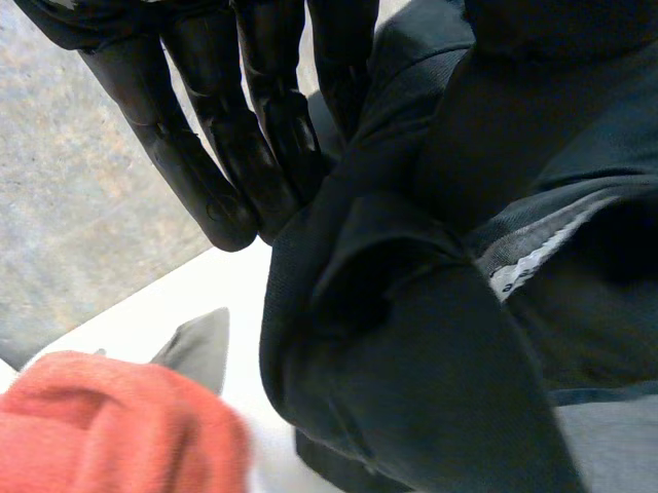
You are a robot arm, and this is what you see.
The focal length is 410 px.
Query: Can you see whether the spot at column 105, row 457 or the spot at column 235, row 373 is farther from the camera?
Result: The spot at column 235, row 373 is more distant.
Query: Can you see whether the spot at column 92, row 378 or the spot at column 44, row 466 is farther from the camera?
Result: The spot at column 92, row 378 is more distant.
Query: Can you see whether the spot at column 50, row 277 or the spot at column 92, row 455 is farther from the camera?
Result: The spot at column 50, row 277 is more distant.
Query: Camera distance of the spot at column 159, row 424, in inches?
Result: 9.8 inches from the camera.
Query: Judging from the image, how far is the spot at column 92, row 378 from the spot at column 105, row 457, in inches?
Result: ~2.8 inches
